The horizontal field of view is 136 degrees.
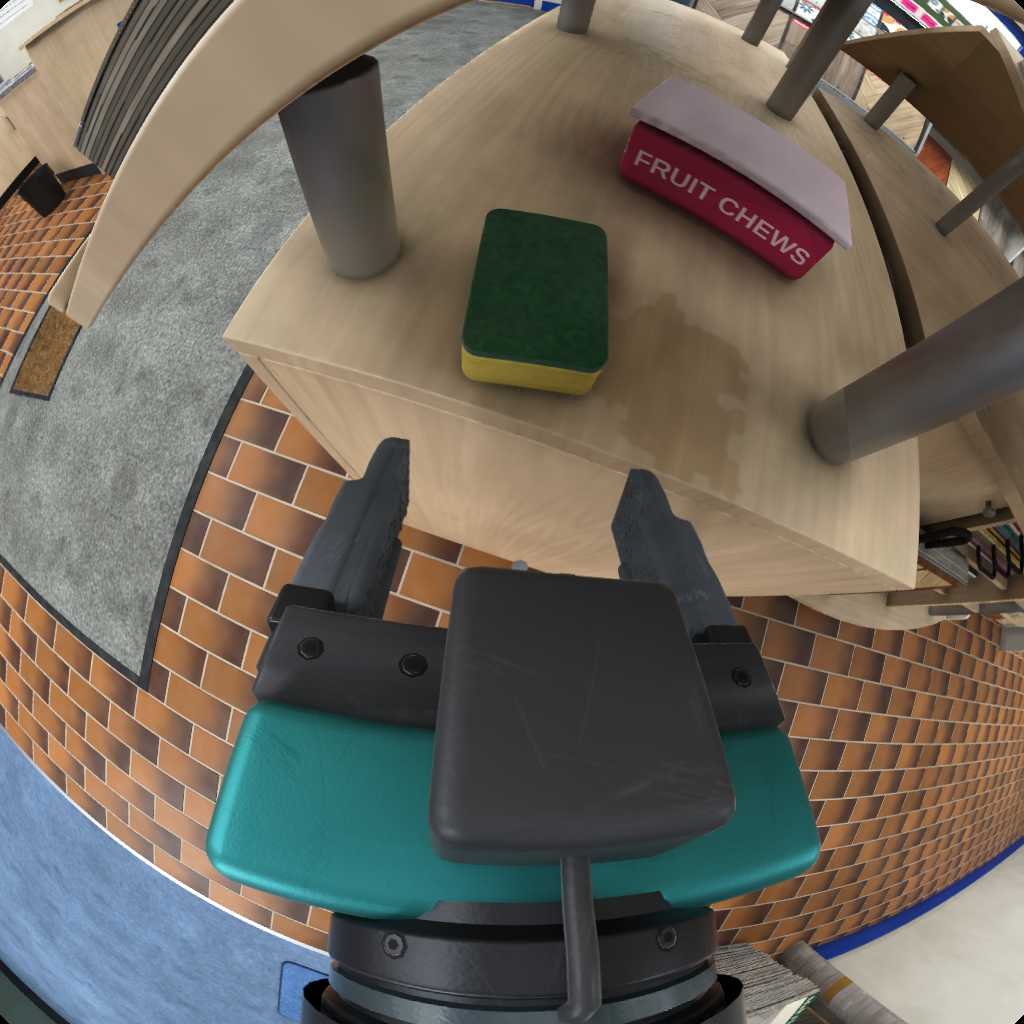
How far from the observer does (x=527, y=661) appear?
0.148 ft

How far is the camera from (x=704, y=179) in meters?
0.207

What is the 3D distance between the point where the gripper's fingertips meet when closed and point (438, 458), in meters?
0.160

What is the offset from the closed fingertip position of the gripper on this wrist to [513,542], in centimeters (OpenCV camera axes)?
(0.0, 5.2, 44.0)

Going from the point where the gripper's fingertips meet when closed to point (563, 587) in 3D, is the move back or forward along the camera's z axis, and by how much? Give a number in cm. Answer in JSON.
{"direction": "back", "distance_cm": 10.3}

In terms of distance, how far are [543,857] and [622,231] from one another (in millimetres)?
304

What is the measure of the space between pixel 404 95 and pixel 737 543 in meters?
2.173

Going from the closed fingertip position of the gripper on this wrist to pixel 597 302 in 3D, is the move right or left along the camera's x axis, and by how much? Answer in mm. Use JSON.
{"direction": "right", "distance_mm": 38}

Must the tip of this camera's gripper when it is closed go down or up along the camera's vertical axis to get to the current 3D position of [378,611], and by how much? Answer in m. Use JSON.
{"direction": "down", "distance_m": 0.037}

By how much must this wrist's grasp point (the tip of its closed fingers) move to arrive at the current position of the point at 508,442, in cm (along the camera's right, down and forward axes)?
(-0.4, -2.8, 7.4)

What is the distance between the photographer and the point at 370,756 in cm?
5.1

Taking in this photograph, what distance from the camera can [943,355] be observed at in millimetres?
117

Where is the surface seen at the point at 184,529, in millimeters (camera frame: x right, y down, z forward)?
(-808, 43, 854)

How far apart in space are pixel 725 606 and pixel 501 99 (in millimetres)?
423

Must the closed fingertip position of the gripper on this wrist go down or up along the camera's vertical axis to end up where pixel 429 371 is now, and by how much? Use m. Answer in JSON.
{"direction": "up", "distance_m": 0.059}

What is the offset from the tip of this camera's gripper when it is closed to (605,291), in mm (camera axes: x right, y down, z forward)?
(43, -95, 27)

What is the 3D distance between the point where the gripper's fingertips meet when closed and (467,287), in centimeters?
12.8

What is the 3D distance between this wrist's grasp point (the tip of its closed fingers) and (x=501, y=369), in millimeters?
62

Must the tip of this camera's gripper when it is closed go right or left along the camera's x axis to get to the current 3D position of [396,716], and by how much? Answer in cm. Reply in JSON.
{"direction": "left", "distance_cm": 1.9}

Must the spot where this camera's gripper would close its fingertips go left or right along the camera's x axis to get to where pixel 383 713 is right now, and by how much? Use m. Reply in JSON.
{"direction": "left", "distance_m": 0.021}
